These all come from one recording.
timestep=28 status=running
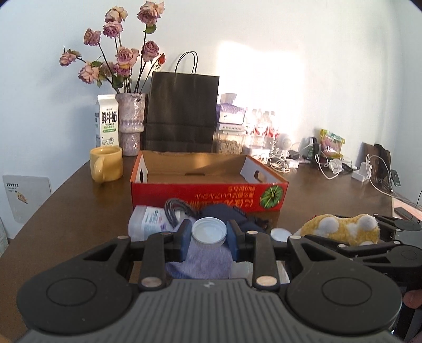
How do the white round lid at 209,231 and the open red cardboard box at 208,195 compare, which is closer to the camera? white round lid
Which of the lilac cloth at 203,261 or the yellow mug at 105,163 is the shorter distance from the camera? lilac cloth
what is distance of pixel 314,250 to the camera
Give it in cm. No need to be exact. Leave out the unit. 8
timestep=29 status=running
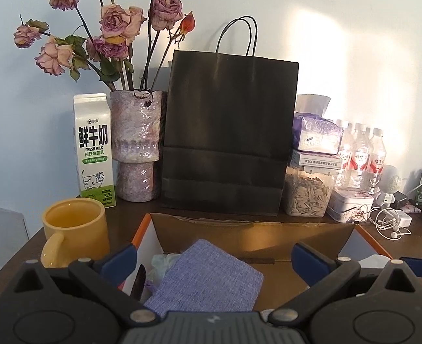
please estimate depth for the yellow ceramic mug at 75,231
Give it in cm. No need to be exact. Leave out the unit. 26
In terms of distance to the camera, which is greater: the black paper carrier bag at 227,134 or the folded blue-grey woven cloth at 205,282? black paper carrier bag
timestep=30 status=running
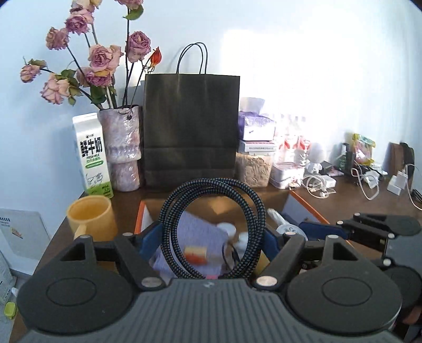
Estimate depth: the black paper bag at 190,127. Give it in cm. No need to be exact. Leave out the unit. 51
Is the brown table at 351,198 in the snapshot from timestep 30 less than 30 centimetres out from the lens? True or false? False.
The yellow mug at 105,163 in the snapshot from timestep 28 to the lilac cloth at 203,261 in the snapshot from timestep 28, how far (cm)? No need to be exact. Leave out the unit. 37
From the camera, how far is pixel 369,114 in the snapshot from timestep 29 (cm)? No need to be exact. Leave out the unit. 55
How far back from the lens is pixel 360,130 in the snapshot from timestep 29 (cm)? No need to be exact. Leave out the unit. 55
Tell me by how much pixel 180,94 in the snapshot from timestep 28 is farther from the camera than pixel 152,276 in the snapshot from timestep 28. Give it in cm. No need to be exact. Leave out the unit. 61
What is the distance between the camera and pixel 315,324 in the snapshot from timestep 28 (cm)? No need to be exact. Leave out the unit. 4
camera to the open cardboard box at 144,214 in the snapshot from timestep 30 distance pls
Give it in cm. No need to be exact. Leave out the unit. 34
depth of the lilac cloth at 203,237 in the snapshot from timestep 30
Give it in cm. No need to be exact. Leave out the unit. 31
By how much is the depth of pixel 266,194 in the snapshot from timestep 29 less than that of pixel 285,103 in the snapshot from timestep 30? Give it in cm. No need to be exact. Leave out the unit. 13
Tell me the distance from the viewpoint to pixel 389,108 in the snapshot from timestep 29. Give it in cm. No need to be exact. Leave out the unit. 54
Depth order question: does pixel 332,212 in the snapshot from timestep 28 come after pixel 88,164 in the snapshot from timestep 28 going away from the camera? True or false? False.
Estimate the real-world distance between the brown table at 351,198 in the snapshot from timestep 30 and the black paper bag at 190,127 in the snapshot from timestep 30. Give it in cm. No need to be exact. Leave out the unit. 56
